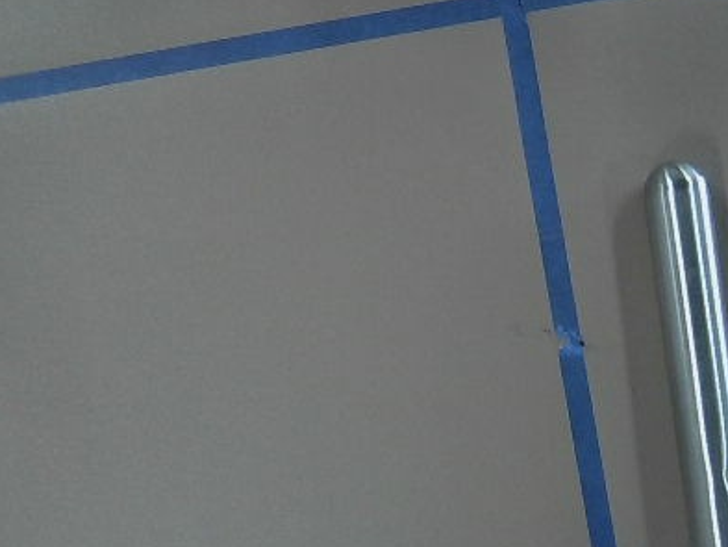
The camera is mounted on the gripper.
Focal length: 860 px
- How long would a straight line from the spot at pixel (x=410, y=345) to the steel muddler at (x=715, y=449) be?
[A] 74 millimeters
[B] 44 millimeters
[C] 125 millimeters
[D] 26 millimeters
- C
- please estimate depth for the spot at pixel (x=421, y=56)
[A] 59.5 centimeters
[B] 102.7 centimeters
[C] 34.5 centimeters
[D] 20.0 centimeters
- C
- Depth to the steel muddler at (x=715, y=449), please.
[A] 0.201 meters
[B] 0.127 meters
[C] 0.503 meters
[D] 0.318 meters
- D
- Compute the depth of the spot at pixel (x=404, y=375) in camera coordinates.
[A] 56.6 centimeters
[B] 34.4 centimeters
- B
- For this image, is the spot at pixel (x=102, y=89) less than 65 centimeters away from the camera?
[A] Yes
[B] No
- A
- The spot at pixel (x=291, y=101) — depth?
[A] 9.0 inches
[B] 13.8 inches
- B
